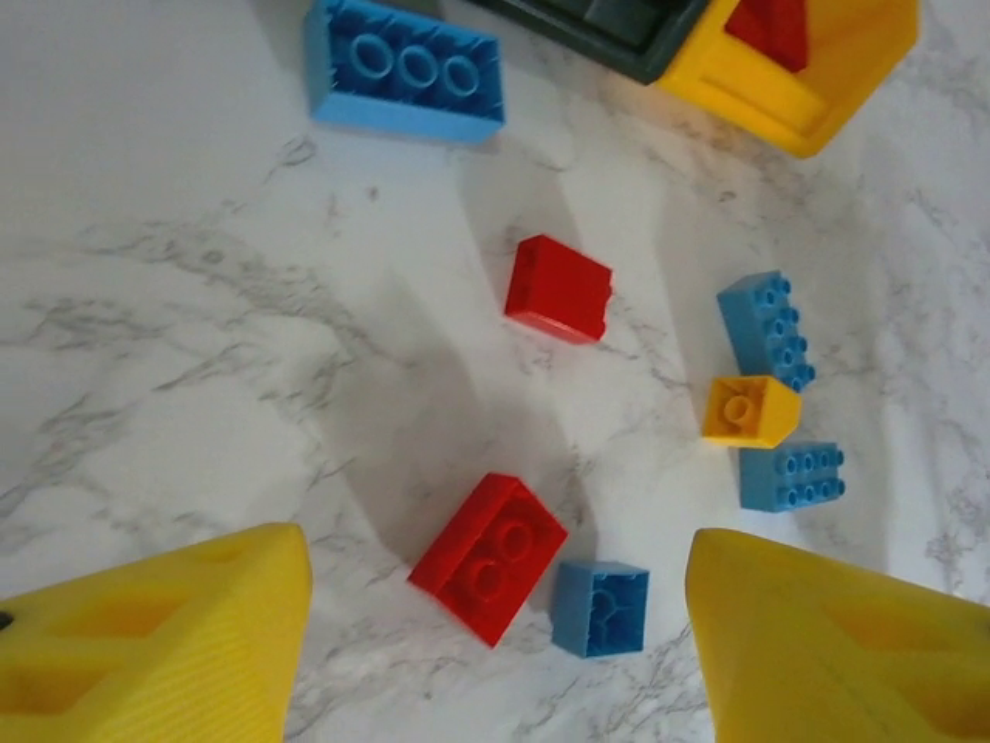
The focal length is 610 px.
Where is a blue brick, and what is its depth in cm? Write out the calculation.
Pixel: (600, 607)
Endpoints: (549, 607), (645, 612)
Span in the image = √((645 - 549)² + (612 - 607)²) = 96 px
True span ≈ 3.8 cm
Depth = focal length × true span / span in the image = 610 × 3.8 / 96 = 24.1 cm
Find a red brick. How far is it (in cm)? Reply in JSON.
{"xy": [488, 554], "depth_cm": 20.4}
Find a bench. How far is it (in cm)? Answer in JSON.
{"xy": [186, 310], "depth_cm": 17.3}
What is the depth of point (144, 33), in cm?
17.0
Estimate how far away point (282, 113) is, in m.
0.191
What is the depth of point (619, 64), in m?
0.237
